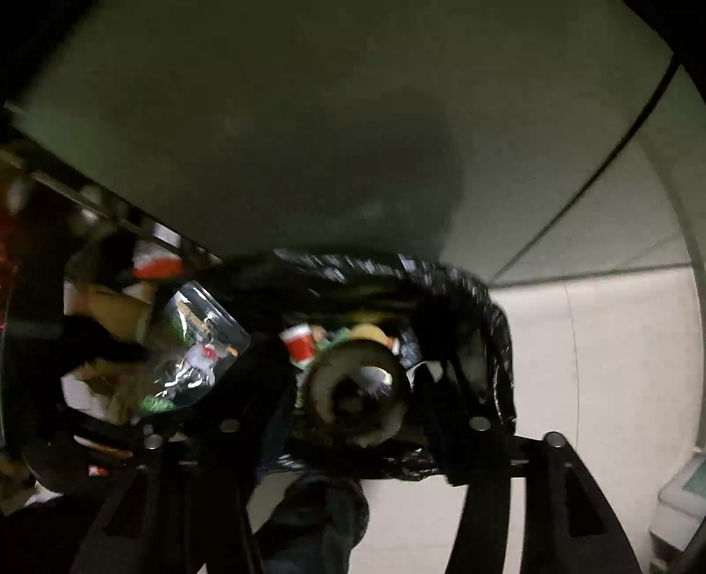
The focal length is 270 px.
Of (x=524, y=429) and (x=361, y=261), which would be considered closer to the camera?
(x=361, y=261)

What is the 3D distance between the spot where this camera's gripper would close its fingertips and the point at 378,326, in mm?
456

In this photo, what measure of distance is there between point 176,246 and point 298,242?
2.009ft

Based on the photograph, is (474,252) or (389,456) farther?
(474,252)

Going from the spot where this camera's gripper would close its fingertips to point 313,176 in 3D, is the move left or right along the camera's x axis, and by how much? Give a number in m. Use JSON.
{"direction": "left", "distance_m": 0.031}

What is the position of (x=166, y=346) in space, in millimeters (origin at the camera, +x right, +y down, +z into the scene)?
(-237, 50, 278)

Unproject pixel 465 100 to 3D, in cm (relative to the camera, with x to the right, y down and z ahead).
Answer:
(6.0, -11.2, 10.8)

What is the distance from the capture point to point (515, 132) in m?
0.127

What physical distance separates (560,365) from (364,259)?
641 mm

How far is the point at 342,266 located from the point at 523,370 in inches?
22.46

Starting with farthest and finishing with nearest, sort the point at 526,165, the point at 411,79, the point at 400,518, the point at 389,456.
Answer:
the point at 400,518 > the point at 389,456 > the point at 526,165 > the point at 411,79

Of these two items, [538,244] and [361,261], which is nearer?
[361,261]

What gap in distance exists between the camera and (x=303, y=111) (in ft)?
0.375

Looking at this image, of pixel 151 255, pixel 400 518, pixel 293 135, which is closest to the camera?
pixel 293 135

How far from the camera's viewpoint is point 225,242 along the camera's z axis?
25.1cm

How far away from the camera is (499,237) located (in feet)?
0.967

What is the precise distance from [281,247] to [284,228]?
44mm

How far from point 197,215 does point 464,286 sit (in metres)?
0.261

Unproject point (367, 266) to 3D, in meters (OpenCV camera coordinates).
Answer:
(0.012, -0.039, 0.265)

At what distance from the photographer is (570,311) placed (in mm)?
574

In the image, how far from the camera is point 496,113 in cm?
11.3

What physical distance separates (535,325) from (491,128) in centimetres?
61.9

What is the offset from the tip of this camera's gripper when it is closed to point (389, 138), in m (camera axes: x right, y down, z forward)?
(0.020, -0.138, 0.012)

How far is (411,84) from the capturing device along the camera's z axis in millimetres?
100

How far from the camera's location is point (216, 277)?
28.6cm

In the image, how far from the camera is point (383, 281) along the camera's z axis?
0.890 feet

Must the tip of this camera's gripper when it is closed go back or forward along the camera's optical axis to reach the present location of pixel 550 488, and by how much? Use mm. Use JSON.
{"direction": "back", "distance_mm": 85}
